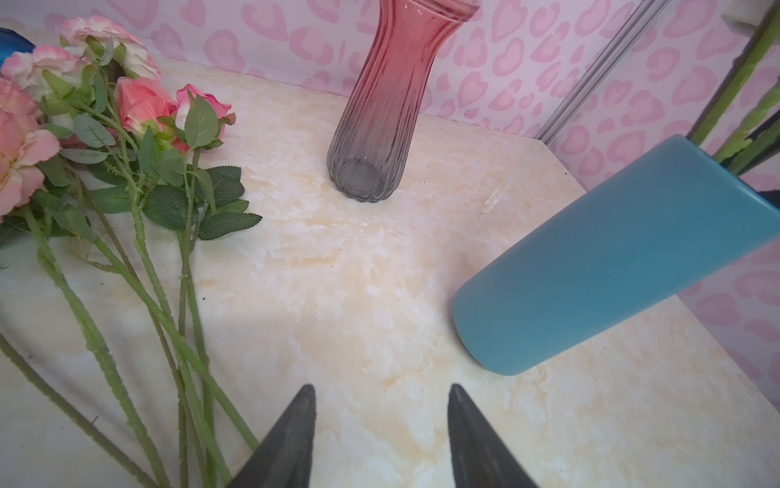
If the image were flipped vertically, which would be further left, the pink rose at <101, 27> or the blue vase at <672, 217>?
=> the pink rose
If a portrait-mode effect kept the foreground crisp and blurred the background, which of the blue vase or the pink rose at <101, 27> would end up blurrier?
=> the pink rose
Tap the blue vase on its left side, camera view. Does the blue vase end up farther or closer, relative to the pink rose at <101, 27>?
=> farther
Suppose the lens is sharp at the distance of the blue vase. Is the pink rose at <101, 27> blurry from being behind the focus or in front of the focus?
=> behind the focus
